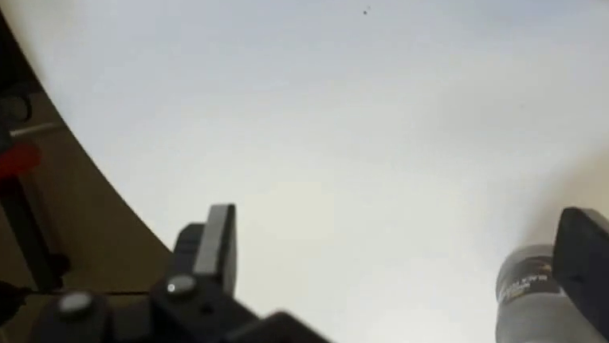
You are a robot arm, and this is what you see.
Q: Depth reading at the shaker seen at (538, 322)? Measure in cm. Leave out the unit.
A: 21.0
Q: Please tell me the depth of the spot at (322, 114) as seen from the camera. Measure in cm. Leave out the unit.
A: 29.8
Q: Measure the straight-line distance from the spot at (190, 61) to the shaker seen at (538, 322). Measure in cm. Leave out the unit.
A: 21.7
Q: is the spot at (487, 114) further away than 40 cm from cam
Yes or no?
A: no
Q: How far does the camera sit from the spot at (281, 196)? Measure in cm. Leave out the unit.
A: 32.1
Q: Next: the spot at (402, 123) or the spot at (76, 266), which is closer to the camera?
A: spot at (402, 123)
